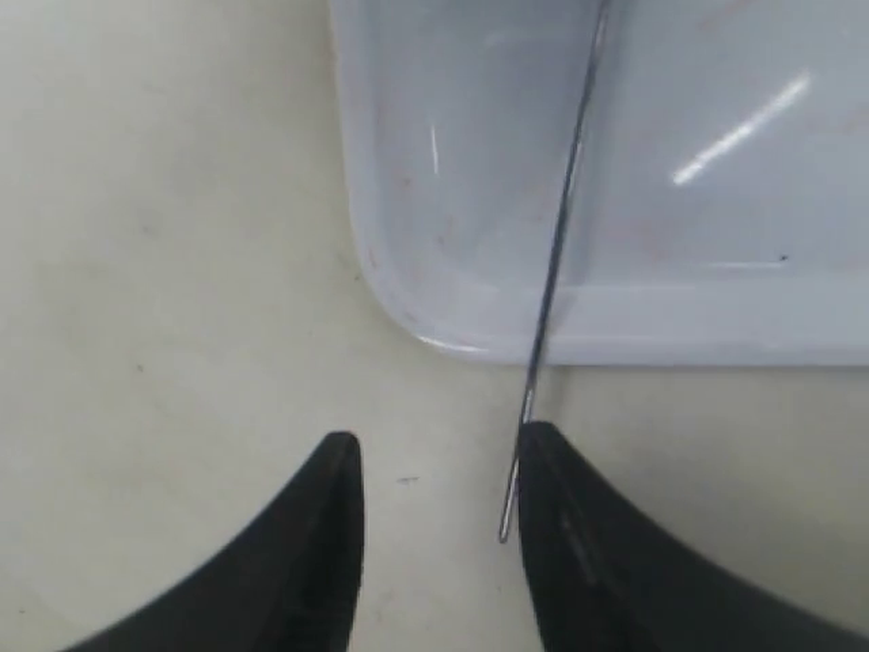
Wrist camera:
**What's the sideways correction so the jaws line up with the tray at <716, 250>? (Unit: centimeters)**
Looks like 5.9 cm to the right.

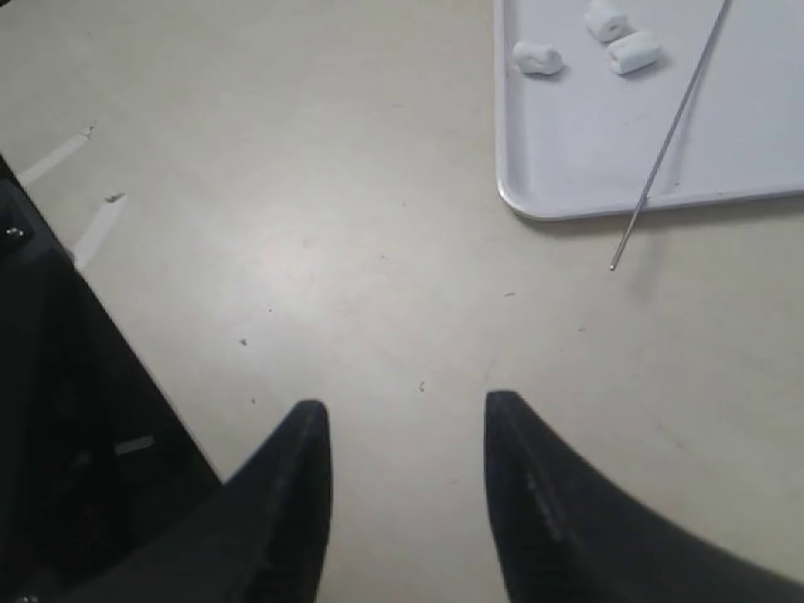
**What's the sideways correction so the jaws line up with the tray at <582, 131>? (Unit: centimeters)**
Looks like 10.7 cm to the right.

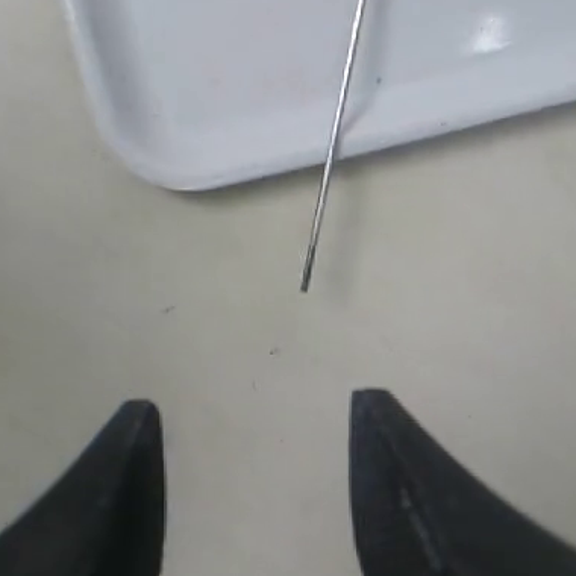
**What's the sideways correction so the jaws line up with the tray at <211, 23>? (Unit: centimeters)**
Looks like 1.1 cm to the left.

